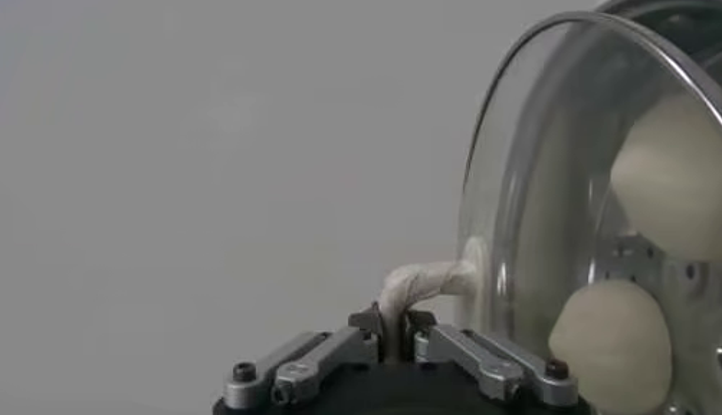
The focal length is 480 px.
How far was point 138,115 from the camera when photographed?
21.99 inches

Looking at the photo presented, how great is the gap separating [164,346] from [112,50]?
0.354 meters

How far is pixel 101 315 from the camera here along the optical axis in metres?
0.534

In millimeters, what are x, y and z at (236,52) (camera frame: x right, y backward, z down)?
(-151, -578, -189)

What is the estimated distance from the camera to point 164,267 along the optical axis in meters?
0.545

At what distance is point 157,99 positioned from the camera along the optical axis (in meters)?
0.563

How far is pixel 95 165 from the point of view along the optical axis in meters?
0.548

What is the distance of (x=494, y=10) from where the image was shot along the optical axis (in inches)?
23.54

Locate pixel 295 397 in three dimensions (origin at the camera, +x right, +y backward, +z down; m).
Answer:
(-0.021, -0.149, 0.060)

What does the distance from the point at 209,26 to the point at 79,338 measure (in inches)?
15.52

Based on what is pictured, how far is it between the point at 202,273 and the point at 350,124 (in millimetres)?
249

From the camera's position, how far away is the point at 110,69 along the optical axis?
0.561m

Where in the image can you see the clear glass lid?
[547,198]

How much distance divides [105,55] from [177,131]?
0.125 meters

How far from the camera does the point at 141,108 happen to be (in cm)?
56.0
